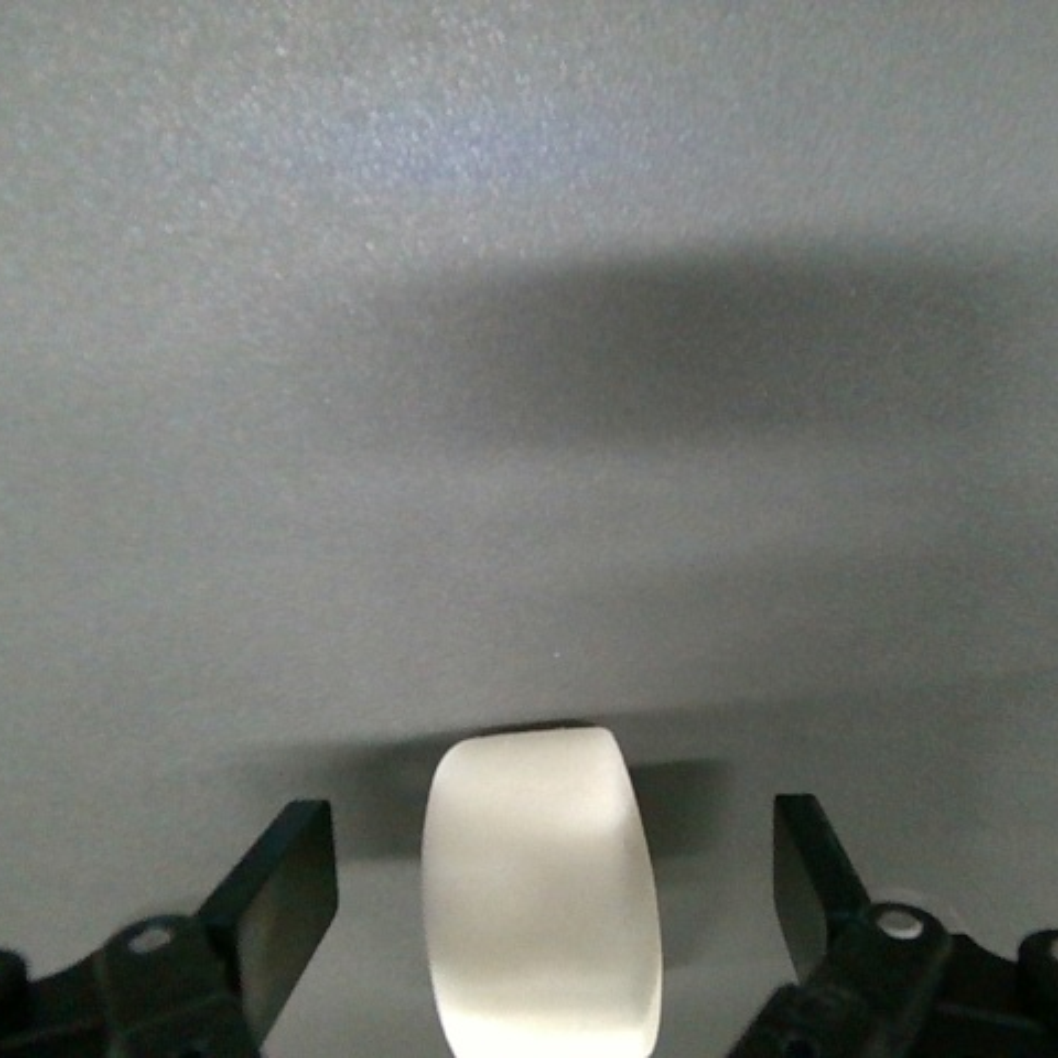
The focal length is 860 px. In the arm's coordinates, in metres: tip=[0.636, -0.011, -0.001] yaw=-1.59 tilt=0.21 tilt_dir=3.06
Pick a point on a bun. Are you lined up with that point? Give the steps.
Bun: at (543, 895)
Going straight down, the gripper lands at: (557, 861)
Offset right in the image ≈ 0.001 m
Offset up in the image ≈ 0.018 m, after correcting for the viewing angle (in raw pixels, the point is below the landing spot)
Image right, in the arm's axes = (cos(yaw), sin(yaw)) = (cos(-1.59), sin(-1.59)) = (-0.019, -1.000)
Image up, in the arm's axes = (-sin(yaw), cos(yaw)) = (1.000, -0.019)
Move = offset right × image right + offset up × image up = 0.001 × (-0.019, -1.000) + 0.018 × (1.000, -0.019) = (0.018, -0.001) m
Goal = tip + move = (0.636, -0.011) + (0.018, -0.001) = (0.654, -0.012) m
Distance to move = √(0.018² + (-0.001)²) = 0.018 m
Lined up (within 0.02 m)? 0.018 < 0.02, so yes
